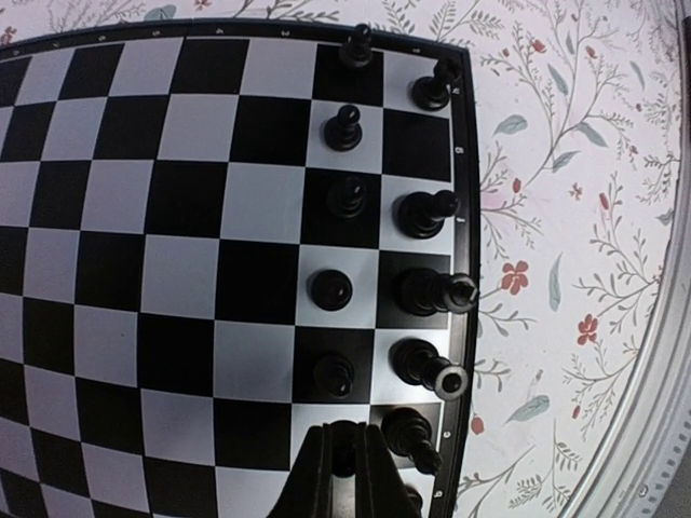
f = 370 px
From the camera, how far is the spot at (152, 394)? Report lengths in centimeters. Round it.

13 cm

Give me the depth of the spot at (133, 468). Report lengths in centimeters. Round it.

12 cm

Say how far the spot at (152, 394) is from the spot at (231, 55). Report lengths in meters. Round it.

0.15 m

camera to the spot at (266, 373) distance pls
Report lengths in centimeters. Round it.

14 cm

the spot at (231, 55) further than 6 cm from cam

yes

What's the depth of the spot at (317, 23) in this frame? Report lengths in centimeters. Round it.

15 cm

